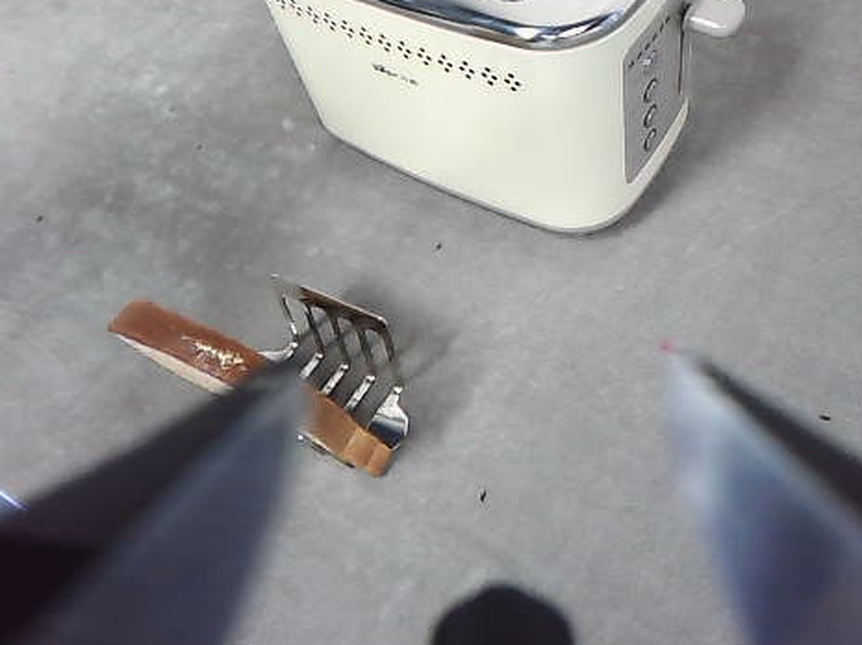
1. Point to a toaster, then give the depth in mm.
column 475, row 102, 440 millimeters
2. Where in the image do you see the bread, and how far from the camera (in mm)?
column 188, row 345, 362 millimeters
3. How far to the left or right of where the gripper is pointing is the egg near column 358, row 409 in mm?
Not in the image
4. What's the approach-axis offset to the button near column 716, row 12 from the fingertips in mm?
340 millimeters
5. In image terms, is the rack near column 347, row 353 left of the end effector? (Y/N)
Y
